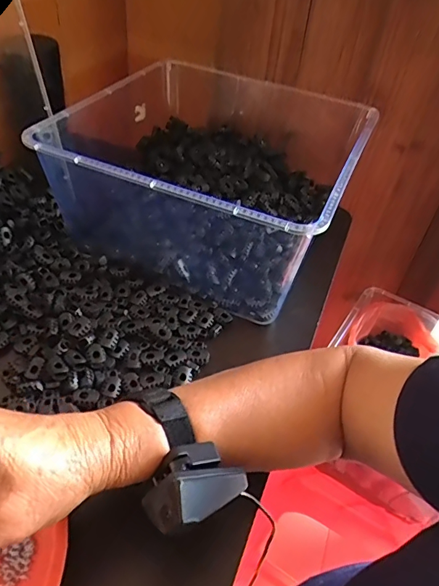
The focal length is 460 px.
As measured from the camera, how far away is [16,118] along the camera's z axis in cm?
57.7

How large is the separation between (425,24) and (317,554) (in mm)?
830

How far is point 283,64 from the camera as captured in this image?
23.33 inches

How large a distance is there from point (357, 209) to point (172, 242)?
0.427m

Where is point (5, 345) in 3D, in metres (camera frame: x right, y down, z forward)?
(-0.201, 0.049, 0.429)

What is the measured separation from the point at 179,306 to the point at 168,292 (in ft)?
0.083

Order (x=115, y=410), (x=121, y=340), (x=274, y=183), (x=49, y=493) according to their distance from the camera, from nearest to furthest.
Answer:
(x=49, y=493), (x=115, y=410), (x=121, y=340), (x=274, y=183)

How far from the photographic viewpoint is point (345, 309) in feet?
3.067

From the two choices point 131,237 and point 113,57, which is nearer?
point 131,237

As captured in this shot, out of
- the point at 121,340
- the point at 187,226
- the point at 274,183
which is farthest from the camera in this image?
the point at 274,183

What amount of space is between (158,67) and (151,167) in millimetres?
136

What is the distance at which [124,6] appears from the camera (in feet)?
2.600

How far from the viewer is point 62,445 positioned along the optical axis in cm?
25.5

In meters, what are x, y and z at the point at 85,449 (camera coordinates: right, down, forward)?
(-0.077, 0.090, 0.263)

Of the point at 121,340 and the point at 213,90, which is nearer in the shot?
the point at 121,340

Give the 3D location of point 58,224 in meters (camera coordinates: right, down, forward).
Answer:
(-0.178, -0.075, 0.504)

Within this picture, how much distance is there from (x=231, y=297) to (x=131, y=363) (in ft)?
0.441

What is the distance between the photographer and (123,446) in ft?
0.914

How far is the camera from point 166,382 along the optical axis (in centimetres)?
41.6

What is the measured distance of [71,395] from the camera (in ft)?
1.302

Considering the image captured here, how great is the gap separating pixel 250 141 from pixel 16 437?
1.621ft

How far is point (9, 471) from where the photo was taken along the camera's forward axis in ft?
0.754
